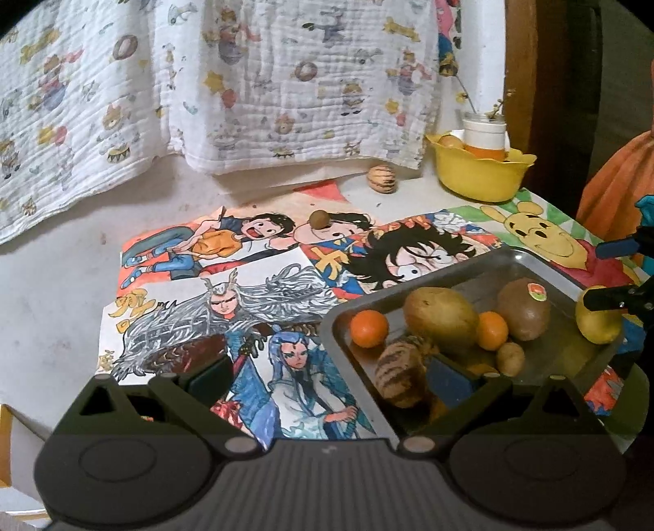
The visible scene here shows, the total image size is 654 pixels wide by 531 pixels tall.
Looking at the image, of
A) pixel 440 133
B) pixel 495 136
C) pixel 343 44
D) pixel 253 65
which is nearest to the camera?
pixel 253 65

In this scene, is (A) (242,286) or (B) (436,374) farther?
(A) (242,286)

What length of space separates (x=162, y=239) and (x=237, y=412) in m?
0.309

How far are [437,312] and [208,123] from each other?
32.9 cm

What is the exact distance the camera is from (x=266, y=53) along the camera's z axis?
0.323 metres

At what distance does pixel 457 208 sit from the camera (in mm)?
480

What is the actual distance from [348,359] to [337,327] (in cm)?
4.1

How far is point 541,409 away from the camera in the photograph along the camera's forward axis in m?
0.063

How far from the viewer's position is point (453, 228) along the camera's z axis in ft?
1.402

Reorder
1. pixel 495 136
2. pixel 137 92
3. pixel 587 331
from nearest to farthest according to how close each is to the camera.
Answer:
pixel 587 331 < pixel 137 92 < pixel 495 136

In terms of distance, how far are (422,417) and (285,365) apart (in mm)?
115

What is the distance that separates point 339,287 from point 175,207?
294 millimetres

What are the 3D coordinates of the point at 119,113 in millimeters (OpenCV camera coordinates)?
(-268, -216, 269)

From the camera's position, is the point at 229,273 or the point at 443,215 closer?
the point at 229,273

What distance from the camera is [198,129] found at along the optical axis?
31.0 centimetres

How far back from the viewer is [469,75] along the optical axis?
0.505 m

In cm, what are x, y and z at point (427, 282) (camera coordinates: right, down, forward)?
(10.2, -0.1, 30.6)

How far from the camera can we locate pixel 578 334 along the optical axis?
0.241 m

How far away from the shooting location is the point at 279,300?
0.307 metres

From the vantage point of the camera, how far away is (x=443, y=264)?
0.350 meters

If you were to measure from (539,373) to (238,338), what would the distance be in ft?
0.904

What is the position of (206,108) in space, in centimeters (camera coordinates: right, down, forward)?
(-15.0, -21.0, 29.9)

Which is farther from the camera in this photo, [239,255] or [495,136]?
[495,136]
